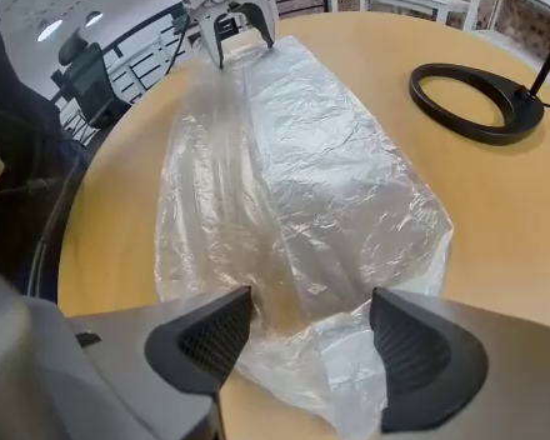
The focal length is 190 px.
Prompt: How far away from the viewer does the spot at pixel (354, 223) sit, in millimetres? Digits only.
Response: 123

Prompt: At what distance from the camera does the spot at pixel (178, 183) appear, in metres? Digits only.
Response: 0.184

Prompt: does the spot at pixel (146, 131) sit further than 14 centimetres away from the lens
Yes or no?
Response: yes

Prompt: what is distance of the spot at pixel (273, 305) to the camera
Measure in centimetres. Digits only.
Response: 11.7

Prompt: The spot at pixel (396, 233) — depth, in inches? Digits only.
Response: 4.2

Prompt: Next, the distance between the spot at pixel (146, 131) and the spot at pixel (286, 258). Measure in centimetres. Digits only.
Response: 30.3

